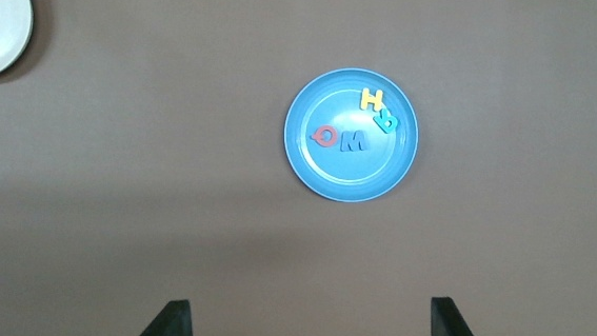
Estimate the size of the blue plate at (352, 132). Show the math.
True size ≈ 19.8 cm
Edges: (351, 68), (351, 201)
Size in the image = 201 - 68 = 133 px
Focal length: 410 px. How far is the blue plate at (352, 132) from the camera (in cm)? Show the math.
Depth = focal length × true size / size in the image = 410 × 19.8 / 133 = 61.0 cm
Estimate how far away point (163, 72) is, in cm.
62.0
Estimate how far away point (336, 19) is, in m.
0.624
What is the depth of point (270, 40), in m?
0.622
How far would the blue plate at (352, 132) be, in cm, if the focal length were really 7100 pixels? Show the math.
Depth = focal length × true size / size in the image = 7100 × 19.8 / 133 = 1057.0 cm
